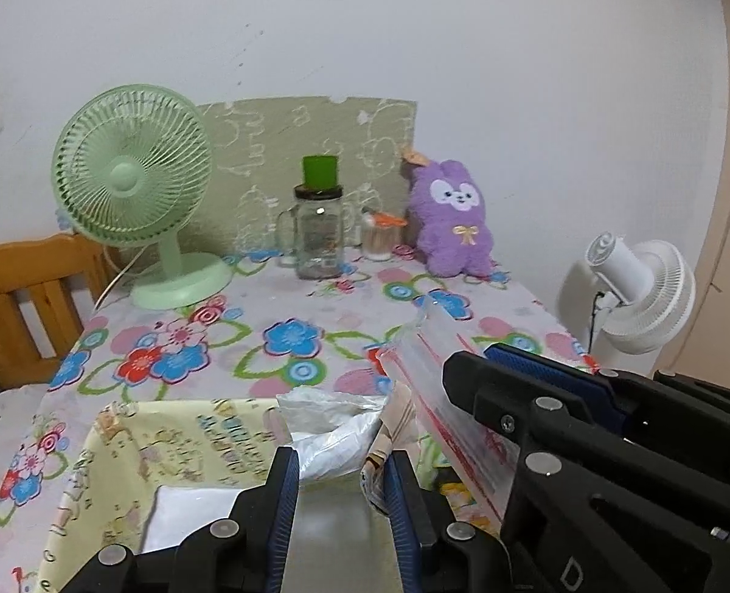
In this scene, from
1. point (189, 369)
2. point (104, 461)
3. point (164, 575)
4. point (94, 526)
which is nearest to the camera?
point (164, 575)

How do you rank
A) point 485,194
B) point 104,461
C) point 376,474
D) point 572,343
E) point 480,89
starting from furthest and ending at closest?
1. point 485,194
2. point 480,89
3. point 572,343
4. point 104,461
5. point 376,474

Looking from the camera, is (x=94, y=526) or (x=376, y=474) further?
(x=94, y=526)

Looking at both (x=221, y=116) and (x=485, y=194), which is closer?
(x=221, y=116)

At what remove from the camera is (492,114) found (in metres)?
0.649

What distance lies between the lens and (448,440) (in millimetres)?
139

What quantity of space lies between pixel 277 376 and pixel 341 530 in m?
0.196

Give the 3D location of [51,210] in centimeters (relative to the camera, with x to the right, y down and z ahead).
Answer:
(-59.0, -20.1, 52.3)

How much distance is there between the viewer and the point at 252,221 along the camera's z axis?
66.1 cm

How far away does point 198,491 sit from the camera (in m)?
0.238

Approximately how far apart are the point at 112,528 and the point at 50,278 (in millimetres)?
642

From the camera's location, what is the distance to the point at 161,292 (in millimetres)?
504

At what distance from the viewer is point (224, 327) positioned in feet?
1.517

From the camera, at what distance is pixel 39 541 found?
17.0 cm

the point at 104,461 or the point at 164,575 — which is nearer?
the point at 164,575

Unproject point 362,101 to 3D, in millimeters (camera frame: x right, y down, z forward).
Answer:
(2, -348, 600)

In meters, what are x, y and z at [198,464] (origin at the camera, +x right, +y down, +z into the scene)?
(-0.118, 0.117, 0.227)

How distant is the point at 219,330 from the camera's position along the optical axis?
45.6cm

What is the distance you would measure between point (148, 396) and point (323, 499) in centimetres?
23.0

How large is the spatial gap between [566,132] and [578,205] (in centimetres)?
18.1

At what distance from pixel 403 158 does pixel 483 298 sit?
29.5cm

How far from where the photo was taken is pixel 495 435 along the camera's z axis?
0.124 m

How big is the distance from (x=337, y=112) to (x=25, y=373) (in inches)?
35.92
